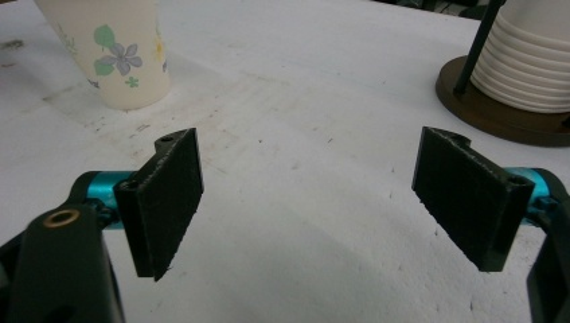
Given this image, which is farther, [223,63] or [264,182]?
[223,63]

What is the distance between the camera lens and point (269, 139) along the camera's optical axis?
0.189 metres

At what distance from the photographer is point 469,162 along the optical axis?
3.20 inches

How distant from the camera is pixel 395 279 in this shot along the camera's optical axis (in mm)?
123

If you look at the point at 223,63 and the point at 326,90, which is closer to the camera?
the point at 326,90

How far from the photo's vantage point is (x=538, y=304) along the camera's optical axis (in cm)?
6.2

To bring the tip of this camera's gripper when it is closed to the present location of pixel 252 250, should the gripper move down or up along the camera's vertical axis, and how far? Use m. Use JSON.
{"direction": "down", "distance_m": 0.035}

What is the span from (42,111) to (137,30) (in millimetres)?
104

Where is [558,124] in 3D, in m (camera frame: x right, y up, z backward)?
(0.167, 0.022, -0.177)

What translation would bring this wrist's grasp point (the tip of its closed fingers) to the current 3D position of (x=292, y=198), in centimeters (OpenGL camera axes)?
(-0.5, -1.3, -4.2)

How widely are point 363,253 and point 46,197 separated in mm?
169

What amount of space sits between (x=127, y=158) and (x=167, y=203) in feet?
0.388

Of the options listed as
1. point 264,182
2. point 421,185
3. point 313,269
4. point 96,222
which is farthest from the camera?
point 264,182

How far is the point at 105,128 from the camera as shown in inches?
7.88

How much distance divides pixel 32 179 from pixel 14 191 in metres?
0.010

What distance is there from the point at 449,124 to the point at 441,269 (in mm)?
109

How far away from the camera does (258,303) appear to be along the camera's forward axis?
118 millimetres

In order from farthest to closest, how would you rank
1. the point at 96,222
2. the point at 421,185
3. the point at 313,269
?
1. the point at 313,269
2. the point at 421,185
3. the point at 96,222

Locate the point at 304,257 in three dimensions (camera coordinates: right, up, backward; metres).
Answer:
(0.009, -0.043, -0.131)

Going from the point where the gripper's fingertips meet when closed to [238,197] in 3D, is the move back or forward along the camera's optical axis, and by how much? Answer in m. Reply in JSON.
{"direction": "forward", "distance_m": 0.043}

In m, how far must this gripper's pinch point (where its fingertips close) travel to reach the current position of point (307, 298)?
0.050

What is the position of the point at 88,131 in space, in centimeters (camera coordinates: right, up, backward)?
(-13.5, 2.0, -19.9)

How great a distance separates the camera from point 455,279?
0.123m

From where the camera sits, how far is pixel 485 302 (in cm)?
11.6

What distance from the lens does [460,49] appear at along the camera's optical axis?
27.7cm

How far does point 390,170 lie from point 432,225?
0.126 feet

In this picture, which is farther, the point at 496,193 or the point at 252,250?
the point at 252,250
